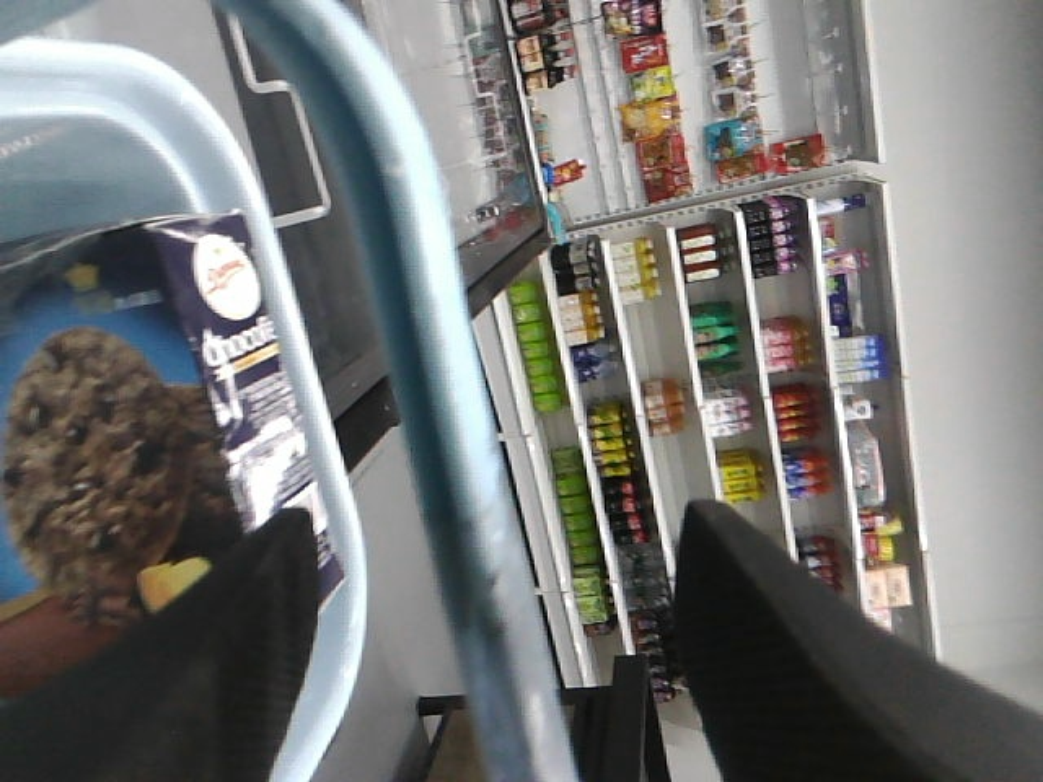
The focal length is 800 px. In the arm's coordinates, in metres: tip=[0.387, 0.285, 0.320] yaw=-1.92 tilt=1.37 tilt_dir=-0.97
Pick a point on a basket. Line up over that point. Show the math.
Basket: at (328, 487)
Going straight down, the gripper lands at: (504, 555)
Offset right in the picture: about 0.095 m (measured in the arm's xy plane; from this camera angle, the point appears left of the landing spot)
Offset up in the picture: about 0.058 m
Picture right, in the arm's axes = (cos(yaw), sin(yaw)) = (cos(-1.92), sin(-1.92)) = (-0.342, -0.940)
Picture up, in the arm's axes = (-sin(yaw), cos(yaw)) = (0.940, -0.342)
Move = offset right * picture right + offset up * picture up = 0.095 * (-0.342, -0.940) + 0.058 * (0.940, -0.342) = (0.022, -0.109) m
New position = tip + move = (0.387, 0.285) + (0.022, -0.109) = (0.409, 0.176) m
Distance to move = sqrt(0.022^2 + (-0.109)^2) = 0.111 m
Lined up to begin with (within 0.02 m)? 0.111 >= 0.02, so no
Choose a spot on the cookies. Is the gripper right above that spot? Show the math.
Cookies: at (147, 409)
Going straight down, the gripper lands at: (504, 555)
Offset right in the picture: about 0.038 m (measured in the arm's xy plane; from this camera angle, the point appears left of the landing spot)
Offset up in the picture: about 0.061 m
Picture right, in the arm's axes = (cos(yaw), sin(yaw)) = (cos(-1.92), sin(-1.92)) = (-0.342, -0.940)
Picture up, in the arm's axes = (-sin(yaw), cos(yaw)) = (0.940, -0.342)
Move = offset right * picture right + offset up * picture up = 0.038 * (-0.342, -0.940) + 0.061 * (0.940, -0.342) = (0.044, -0.057) m
New position = tip + move = (0.387, 0.285) + (0.044, -0.057) = (0.431, 0.228) m
Distance to move = sqrt(0.044^2 + (-0.057)^2) = 0.072 m
Lined up (within 0.02 m)? 0.072 >= 0.02, so no
